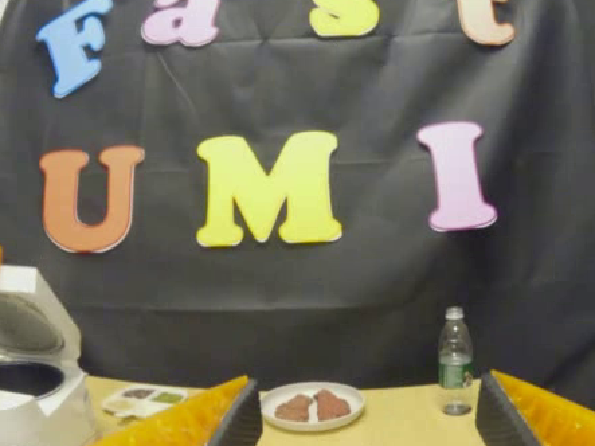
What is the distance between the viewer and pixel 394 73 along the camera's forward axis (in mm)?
1057

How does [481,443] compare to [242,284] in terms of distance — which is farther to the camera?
[242,284]

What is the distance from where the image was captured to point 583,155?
3.153ft

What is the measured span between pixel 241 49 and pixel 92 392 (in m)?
1.049

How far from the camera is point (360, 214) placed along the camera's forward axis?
1.039 meters

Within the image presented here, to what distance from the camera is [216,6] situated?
3.574ft

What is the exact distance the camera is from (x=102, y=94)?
109.4 cm

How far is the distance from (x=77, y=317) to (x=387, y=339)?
0.813m

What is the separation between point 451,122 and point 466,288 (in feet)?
1.570

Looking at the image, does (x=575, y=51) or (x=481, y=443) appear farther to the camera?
(x=575, y=51)

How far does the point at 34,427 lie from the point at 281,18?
3.866 feet

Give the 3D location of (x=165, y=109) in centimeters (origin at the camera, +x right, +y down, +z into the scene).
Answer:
(-36.1, -33.8, 108.9)

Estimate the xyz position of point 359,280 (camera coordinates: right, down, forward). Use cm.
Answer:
(14.5, 15.5, 101.4)

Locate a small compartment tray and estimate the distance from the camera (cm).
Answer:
(147, 398), 82.2 cm

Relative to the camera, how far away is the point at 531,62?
982 mm

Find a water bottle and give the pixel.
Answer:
[455, 360]

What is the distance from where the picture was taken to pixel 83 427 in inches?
20.88

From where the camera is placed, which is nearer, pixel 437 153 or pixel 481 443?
pixel 481 443

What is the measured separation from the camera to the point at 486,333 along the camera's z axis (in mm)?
1003
